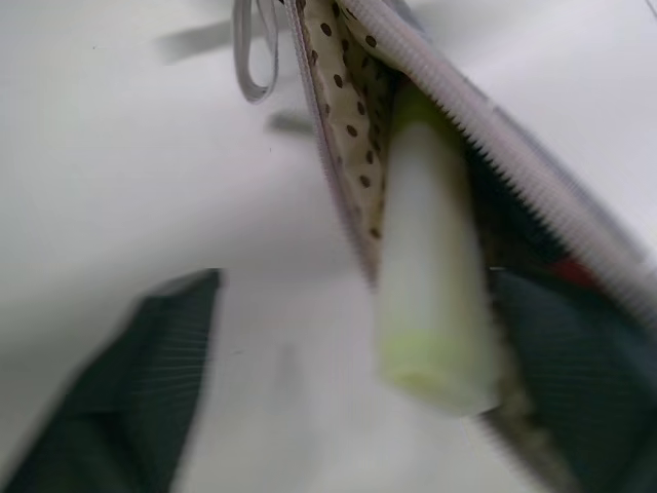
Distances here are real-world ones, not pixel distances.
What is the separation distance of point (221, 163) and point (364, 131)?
76 mm

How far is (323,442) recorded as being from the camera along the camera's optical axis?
0.446 ft

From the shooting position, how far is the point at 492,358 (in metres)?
0.09

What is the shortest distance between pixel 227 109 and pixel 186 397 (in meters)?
0.14

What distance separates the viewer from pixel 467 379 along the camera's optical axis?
0.282ft

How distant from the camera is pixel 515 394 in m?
0.09

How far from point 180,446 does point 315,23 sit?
4.43 inches

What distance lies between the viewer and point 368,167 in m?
0.12

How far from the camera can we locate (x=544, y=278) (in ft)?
0.26

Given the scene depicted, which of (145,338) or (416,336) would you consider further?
(416,336)

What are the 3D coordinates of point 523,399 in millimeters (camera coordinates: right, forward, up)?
(42, 85, -32)

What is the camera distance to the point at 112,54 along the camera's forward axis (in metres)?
0.18

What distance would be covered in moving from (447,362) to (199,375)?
52mm

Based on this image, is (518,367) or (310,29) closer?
(518,367)

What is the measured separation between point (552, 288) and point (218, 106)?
6.06 inches

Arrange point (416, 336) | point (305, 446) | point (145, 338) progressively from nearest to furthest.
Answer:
point (145, 338)
point (416, 336)
point (305, 446)

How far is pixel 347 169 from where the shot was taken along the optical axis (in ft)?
0.39

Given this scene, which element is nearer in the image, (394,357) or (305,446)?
(394,357)

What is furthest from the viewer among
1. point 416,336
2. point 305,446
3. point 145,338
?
point 305,446

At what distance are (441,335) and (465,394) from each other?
14mm

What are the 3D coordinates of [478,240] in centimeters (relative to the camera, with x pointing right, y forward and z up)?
(4.3, 11.3, 0.2)

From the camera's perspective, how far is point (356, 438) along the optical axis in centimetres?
13.7

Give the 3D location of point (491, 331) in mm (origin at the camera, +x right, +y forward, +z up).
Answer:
(38, 90, -19)
